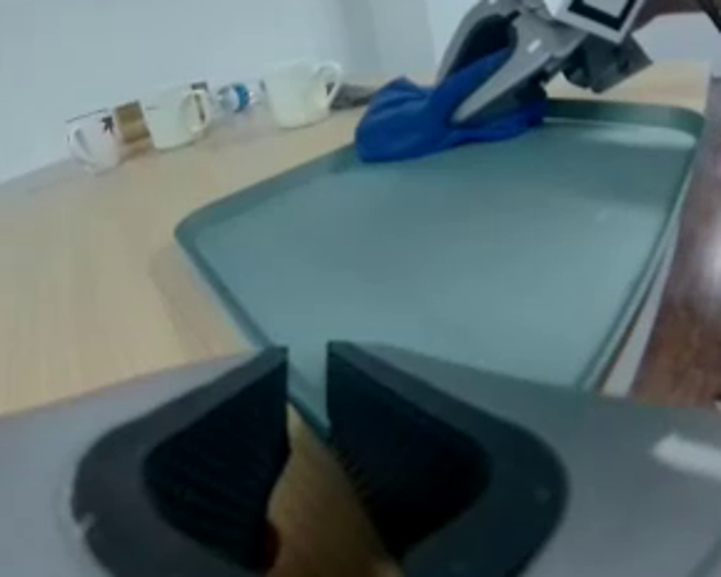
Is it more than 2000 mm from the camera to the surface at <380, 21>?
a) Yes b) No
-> b
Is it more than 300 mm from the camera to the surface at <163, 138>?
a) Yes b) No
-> a
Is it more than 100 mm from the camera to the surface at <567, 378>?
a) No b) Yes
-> b
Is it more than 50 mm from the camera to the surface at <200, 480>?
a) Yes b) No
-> a
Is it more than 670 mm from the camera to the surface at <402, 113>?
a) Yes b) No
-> b
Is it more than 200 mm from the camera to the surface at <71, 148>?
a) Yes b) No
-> a
